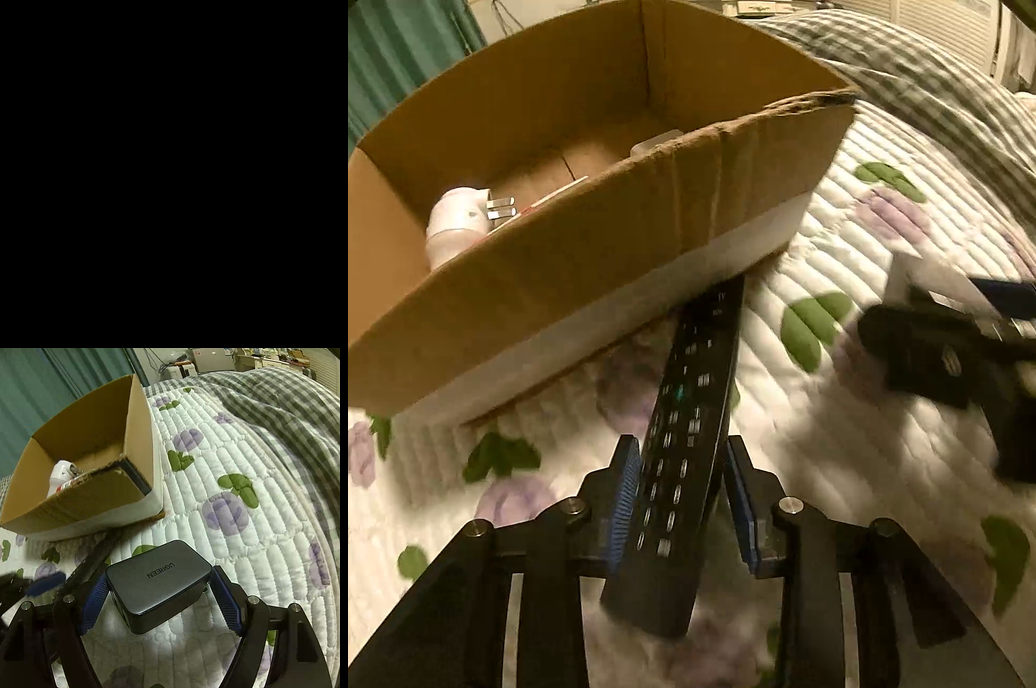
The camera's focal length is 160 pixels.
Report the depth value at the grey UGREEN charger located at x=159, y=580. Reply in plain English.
Maybe 8.2 cm.
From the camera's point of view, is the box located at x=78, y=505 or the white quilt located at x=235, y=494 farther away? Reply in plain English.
The white quilt, it's more distant.
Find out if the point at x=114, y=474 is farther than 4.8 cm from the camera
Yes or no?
yes
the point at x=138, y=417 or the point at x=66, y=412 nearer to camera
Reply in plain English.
The point at x=138, y=417, by the look of it.
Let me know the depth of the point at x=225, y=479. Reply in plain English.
I'd say 16.3 cm.
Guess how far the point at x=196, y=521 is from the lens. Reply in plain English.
Its depth is about 16.2 cm.
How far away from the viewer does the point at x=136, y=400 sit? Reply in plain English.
I'd estimate 13.3 cm.
